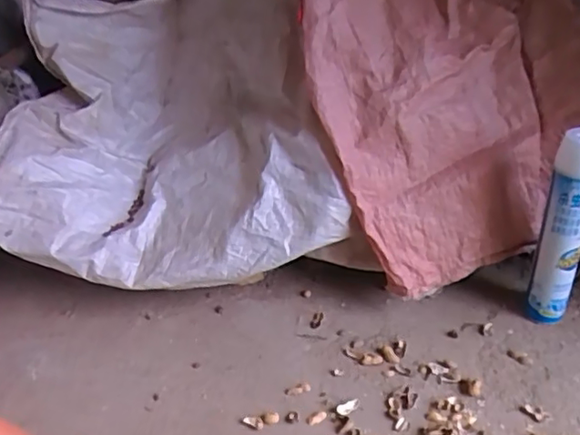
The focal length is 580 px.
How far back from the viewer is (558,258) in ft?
3.12

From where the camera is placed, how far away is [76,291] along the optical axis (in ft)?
3.89

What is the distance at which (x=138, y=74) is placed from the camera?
1.29 metres

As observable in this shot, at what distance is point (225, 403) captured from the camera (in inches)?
35.86

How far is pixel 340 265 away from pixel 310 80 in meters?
0.36

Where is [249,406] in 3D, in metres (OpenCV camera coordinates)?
(-0.064, 0.299, 0.903)

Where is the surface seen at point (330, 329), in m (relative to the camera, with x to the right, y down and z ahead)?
(0.073, 0.206, 1.049)

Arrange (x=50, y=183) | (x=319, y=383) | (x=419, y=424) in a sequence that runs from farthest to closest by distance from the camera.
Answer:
(x=50, y=183)
(x=319, y=383)
(x=419, y=424)

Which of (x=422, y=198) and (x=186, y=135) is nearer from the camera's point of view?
(x=422, y=198)

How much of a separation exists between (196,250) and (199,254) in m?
0.01

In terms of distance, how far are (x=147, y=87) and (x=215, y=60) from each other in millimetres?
164

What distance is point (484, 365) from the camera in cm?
95.7

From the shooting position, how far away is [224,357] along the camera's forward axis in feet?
3.31

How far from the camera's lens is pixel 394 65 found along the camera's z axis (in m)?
1.12

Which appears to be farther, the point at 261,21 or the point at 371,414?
the point at 261,21

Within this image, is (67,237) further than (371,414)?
Yes

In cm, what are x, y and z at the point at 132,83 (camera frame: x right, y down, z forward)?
(-34.9, -29.6, 127.3)

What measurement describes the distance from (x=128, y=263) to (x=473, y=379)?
63.2 centimetres

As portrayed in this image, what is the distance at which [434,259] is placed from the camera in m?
1.06

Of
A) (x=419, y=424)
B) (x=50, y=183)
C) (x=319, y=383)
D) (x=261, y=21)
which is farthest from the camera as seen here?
(x=261, y=21)

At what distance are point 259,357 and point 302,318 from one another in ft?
0.39

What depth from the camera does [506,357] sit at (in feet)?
3.17

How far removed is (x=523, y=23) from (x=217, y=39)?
24.51 inches
